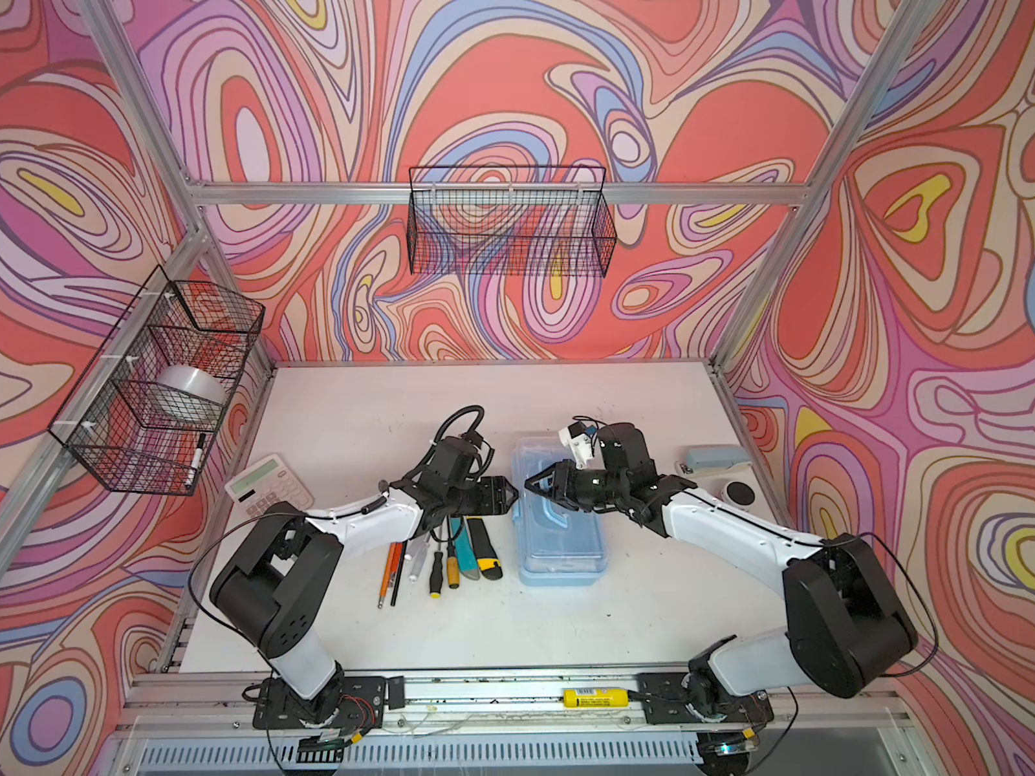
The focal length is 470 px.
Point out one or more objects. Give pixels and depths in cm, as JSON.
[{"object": "orange handled hex key", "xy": [389, 563], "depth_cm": 89.0}, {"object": "blue plastic tool box", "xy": [558, 544], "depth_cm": 83.3}, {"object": "teal utility knife", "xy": [468, 561], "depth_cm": 89.8}, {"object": "aluminium base rail", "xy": [844, 699], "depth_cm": 44.1}, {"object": "silver duct tape roll", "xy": [196, 396], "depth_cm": 71.5}, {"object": "white pink calculator", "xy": [270, 483], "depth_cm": 97.7}]
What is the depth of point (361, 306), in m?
1.152
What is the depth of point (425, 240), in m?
1.036
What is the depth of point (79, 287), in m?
0.679
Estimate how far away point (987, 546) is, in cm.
61.8
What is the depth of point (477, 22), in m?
0.752
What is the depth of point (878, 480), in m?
0.781
